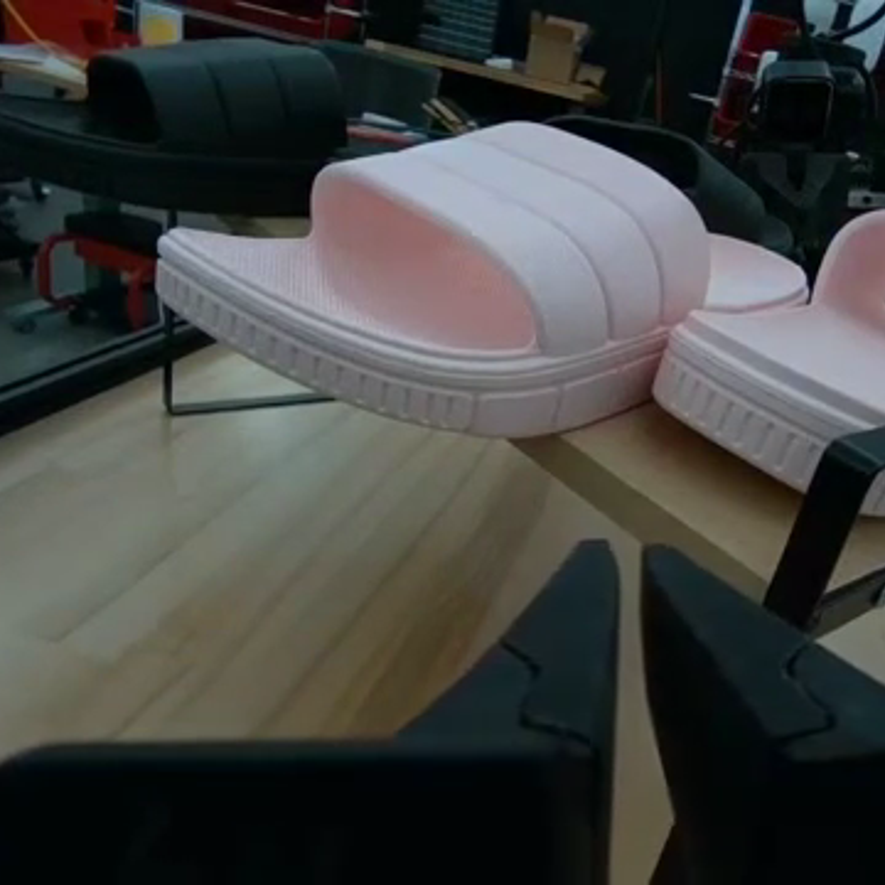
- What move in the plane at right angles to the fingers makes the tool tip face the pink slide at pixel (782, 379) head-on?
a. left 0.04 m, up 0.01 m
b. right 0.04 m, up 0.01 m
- b
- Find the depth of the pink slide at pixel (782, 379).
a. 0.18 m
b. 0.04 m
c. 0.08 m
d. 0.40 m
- a
